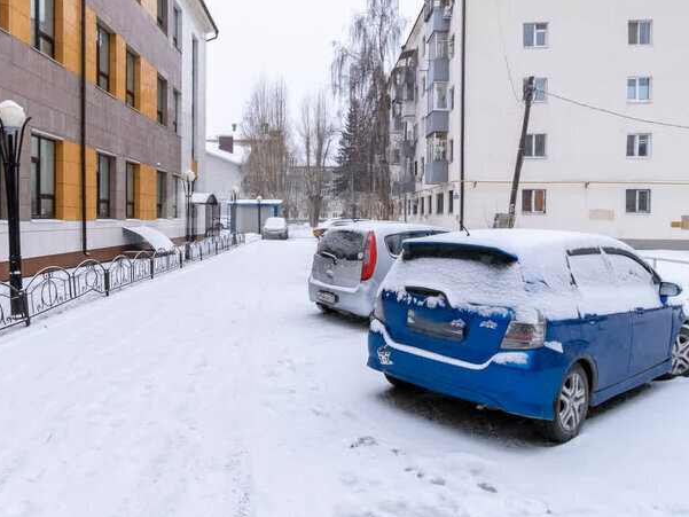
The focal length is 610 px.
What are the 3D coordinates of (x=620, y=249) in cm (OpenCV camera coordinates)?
(243, -8, 566)

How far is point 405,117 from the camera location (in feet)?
152

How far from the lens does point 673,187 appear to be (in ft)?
96.3

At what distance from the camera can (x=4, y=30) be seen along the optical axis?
12.1 metres

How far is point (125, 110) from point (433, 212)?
20810mm

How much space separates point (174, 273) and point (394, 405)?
38.9ft

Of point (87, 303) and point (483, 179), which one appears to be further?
point (483, 179)

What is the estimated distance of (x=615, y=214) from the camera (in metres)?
29.2

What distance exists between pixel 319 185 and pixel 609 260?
46.2m

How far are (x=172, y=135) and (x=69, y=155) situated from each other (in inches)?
409

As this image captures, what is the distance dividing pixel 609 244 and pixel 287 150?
50.5 m

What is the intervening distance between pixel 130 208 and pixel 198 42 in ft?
43.9

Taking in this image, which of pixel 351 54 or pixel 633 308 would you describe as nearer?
pixel 633 308

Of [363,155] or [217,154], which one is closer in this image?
[363,155]

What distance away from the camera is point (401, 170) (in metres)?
46.2

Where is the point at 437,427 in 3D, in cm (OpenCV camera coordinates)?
(70, 130, 475)

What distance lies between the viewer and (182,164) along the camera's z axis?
2683 cm

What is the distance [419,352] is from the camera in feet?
15.7

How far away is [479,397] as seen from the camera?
438cm

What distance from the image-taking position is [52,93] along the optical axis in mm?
14228

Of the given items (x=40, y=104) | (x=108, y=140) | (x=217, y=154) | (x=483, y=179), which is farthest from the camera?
(x=217, y=154)

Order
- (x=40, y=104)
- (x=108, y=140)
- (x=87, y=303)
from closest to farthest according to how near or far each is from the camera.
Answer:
(x=87, y=303), (x=40, y=104), (x=108, y=140)

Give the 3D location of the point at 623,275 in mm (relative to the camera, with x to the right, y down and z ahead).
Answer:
(2344, 149, 5408)
